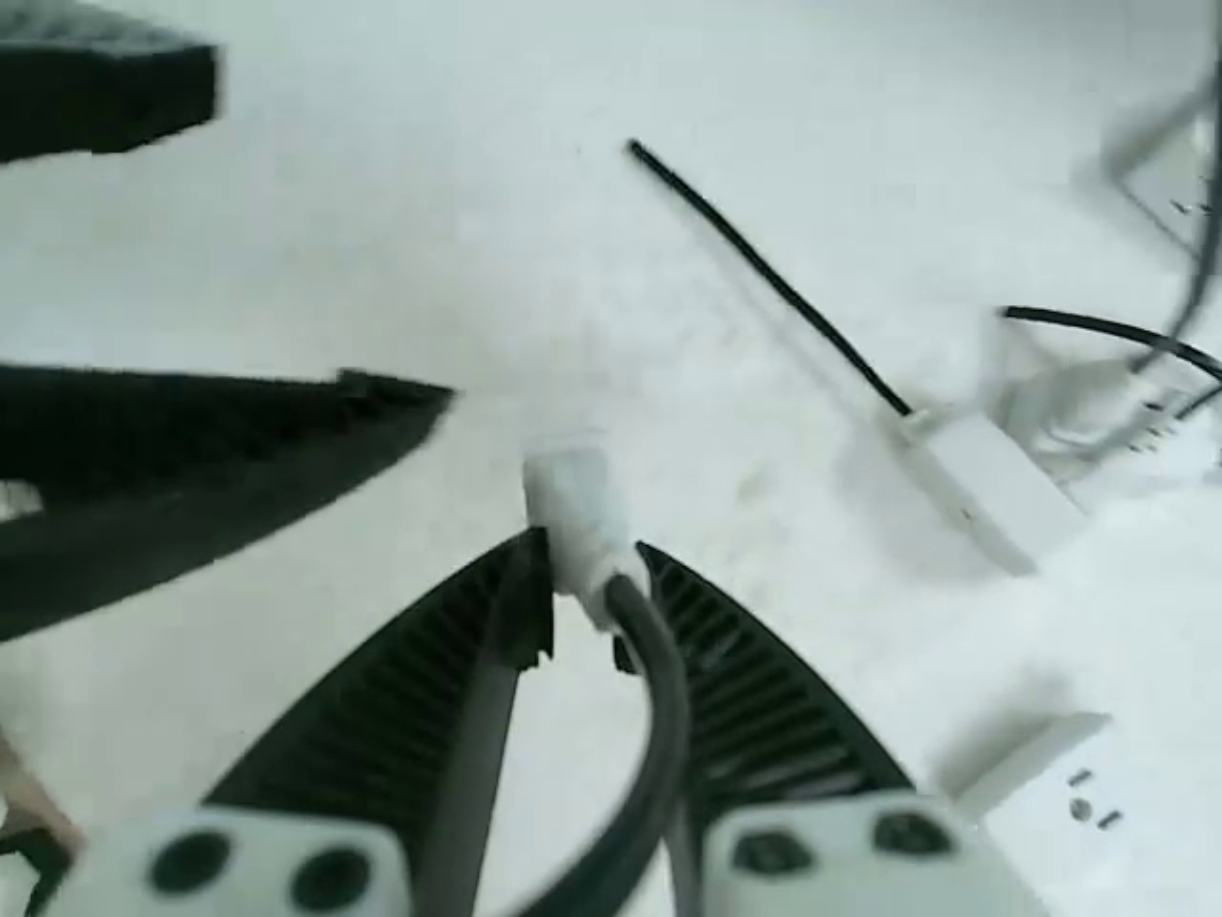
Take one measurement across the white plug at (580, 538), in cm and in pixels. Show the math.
Actual size ≈ 1.3 cm
Edges: (551, 550), (627, 520)
Size in the image = √((627 - 551)² + (550 - 520)²) = 82 px
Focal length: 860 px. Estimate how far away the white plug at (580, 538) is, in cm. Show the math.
Distance from the camera = focal length · actual size / size in the image = 860 · 1.3 / 82 = 13.6 cm
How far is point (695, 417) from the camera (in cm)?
27.0
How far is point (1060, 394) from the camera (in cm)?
25.1
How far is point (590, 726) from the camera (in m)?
0.241
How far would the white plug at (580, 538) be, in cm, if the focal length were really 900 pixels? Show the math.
Distance from the camera = focal length · actual size / size in the image = 900 · 1.3 / 82 = 14.3 cm
